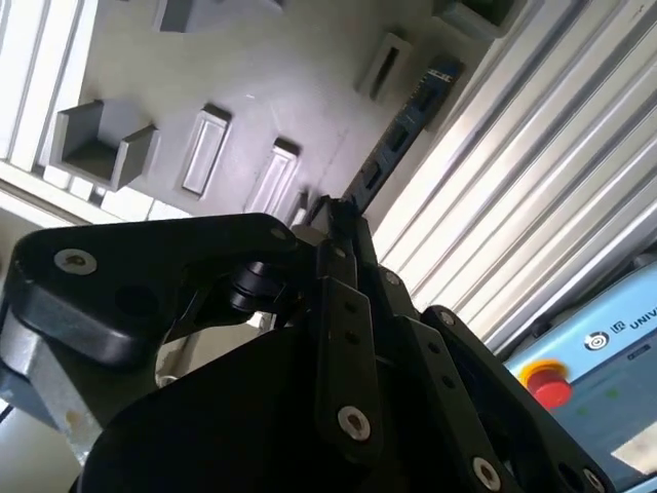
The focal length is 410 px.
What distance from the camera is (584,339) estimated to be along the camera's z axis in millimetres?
299

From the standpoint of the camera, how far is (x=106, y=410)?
6.1 centimetres

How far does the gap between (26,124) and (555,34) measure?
33.3 cm

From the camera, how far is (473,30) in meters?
0.20

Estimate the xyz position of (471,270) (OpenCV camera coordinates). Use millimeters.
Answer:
(111, 19, 310)

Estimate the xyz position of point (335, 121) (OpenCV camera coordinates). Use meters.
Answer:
(0.005, -0.077, 0.251)

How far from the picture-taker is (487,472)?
0.06 meters

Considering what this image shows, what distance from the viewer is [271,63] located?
23.6 cm

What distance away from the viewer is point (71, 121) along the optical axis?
219 millimetres

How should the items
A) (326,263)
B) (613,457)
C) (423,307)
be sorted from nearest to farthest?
(326,263), (423,307), (613,457)

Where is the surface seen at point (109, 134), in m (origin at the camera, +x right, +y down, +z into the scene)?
(-0.138, -0.071, 0.255)

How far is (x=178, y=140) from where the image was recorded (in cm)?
25.6

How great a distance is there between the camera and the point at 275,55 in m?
0.23

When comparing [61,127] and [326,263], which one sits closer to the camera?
[326,263]

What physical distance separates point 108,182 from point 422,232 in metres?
0.21

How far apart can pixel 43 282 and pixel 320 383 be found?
4.8 centimetres

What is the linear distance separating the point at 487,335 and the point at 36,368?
332 millimetres

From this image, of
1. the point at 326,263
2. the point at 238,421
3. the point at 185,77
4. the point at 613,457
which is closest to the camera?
the point at 238,421

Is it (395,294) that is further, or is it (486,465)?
(395,294)

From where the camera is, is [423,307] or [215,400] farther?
[423,307]

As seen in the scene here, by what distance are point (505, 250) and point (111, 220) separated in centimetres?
29.0

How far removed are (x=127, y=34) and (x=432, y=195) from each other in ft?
0.70

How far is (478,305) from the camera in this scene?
0.33 metres
